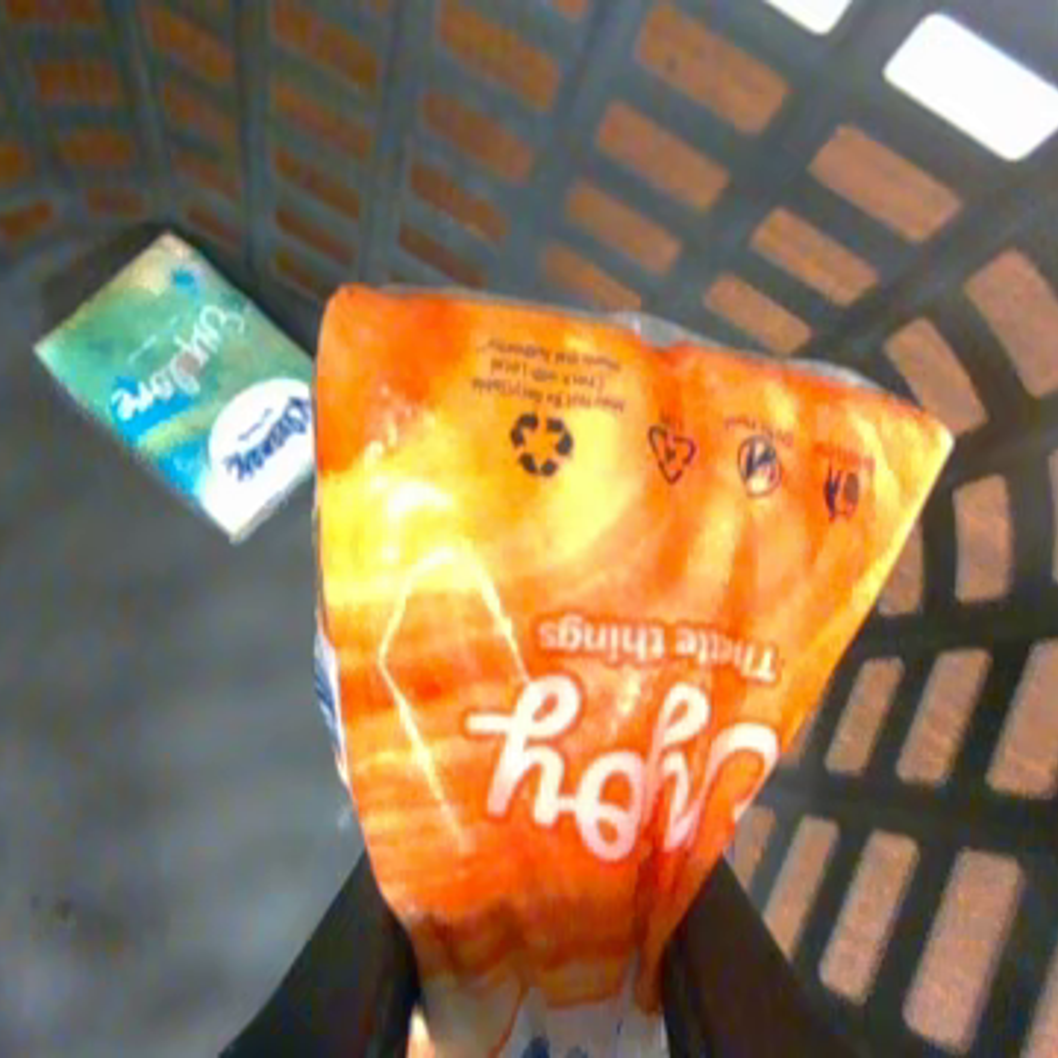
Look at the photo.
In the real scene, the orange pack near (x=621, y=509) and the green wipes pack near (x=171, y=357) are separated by 22 centimeters, point to point.
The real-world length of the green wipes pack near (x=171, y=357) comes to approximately 7 centimeters.
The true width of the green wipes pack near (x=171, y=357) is 5 centimeters.
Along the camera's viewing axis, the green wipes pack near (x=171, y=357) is 25 centimeters out.
